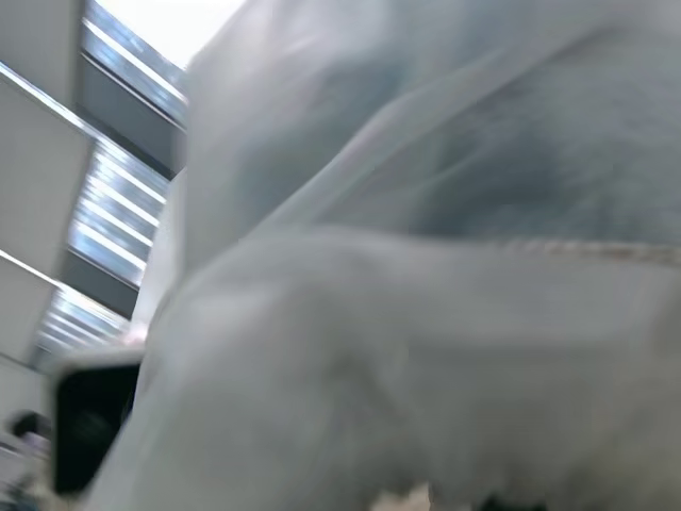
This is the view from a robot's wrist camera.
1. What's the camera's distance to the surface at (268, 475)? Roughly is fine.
Close to 2 inches.
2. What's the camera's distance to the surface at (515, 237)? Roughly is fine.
Close to 2 inches.
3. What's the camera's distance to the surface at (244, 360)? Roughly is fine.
Close to 2 inches.
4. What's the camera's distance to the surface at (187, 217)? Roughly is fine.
Close to 4 inches.
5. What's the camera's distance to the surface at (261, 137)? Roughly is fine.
Close to 4 inches.
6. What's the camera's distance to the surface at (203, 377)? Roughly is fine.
Close to 2 inches.
